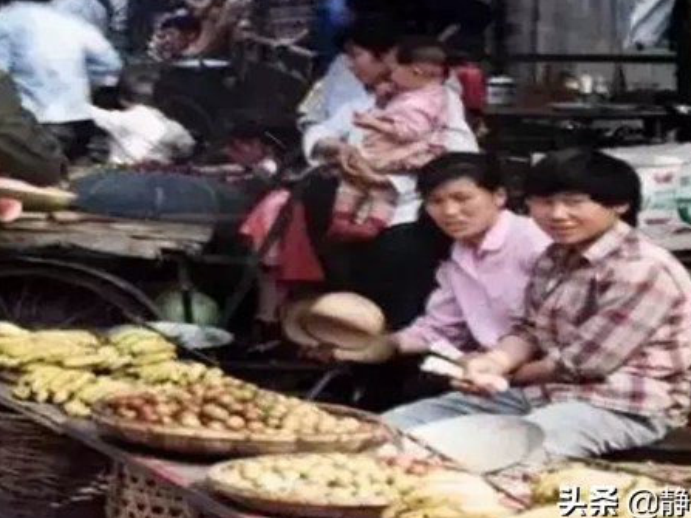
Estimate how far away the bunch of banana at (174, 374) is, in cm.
558.6
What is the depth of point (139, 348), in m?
5.834
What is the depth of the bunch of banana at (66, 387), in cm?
551.2
